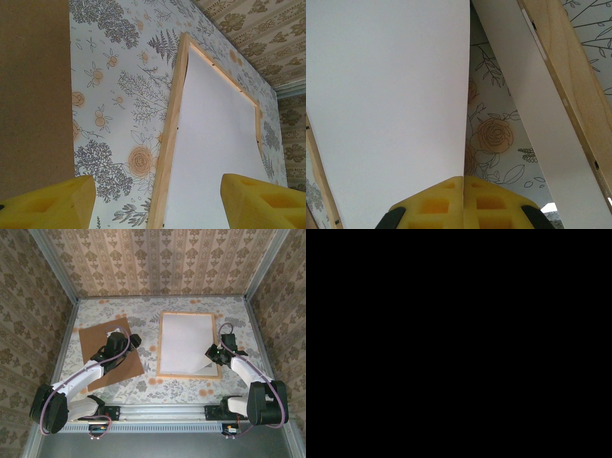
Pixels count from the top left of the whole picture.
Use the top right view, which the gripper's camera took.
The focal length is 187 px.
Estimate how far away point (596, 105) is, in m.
0.102
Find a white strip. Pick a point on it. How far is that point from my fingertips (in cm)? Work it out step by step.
Where the fingertips would meet: pixel (462, 185), depth ≈ 9.3 cm
White strip: pixel (530, 133), depth ≈ 12.2 cm
Ahead = object depth − fingertip depth = 12.2 − 9.3 = 2.9 cm
Right of the fingertips ≈ 4.5 cm
Down from the fingertips ≈ -2.3 cm
Straight-line distance = √(ahead² + right² + down²) = √(2.9² + 4.5² + (-2.3)²) = 5.8 cm
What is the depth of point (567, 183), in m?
0.114
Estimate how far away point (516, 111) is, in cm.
12.6
